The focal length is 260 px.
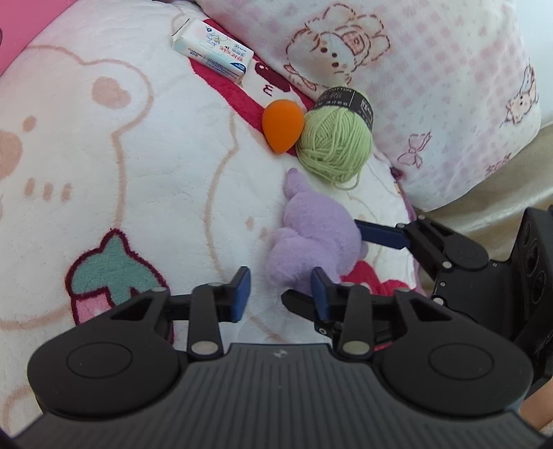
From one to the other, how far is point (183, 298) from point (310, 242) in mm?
106

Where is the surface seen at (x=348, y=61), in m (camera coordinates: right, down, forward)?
(0.086, -0.186, 0.269)

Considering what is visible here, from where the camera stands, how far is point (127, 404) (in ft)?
0.118

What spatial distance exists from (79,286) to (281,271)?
0.124 m

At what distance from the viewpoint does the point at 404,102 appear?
12.26 inches

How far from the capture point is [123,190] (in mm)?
138

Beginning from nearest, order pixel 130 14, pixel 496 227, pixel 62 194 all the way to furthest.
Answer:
pixel 62 194 < pixel 130 14 < pixel 496 227

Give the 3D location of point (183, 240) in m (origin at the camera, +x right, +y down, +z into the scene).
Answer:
(-0.060, 0.018, 0.154)

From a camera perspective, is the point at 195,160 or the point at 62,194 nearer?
the point at 62,194

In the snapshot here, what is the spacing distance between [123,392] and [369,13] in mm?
351

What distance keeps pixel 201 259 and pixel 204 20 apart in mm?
268

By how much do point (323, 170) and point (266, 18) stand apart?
0.187 metres

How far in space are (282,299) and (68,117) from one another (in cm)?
19.5

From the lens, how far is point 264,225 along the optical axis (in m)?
0.201

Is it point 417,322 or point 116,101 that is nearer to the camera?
point 417,322

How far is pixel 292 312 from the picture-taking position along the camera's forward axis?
169 mm

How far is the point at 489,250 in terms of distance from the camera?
51.0 cm

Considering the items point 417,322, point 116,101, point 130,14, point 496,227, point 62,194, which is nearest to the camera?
point 417,322

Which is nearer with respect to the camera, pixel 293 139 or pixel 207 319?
pixel 207 319

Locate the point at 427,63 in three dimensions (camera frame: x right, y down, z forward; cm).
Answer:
(20.0, -20.1, 26.0)

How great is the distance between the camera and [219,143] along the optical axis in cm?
19.7

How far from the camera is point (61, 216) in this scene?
0.108m

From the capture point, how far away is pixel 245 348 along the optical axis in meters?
0.061
